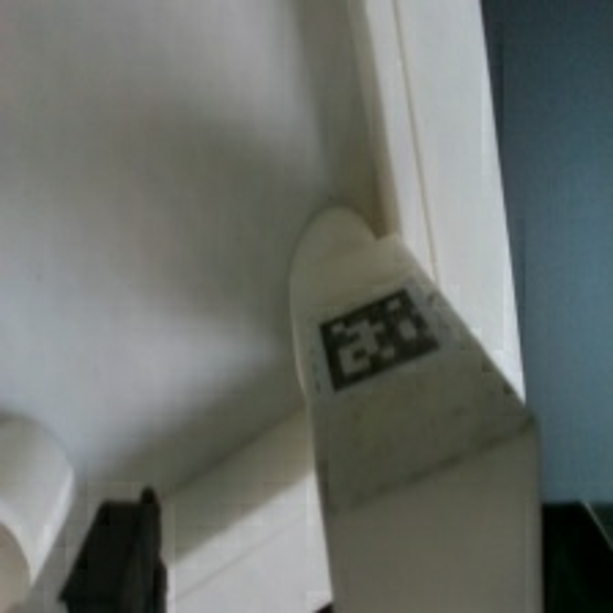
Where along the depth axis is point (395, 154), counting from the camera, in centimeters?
11.6 centimeters
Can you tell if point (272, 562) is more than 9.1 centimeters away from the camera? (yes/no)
Yes
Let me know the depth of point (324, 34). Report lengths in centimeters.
13.3 centimeters
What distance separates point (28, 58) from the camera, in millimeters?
127 millimeters
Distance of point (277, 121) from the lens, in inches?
5.4 inches
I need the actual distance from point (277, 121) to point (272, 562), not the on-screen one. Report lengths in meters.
0.077 meters
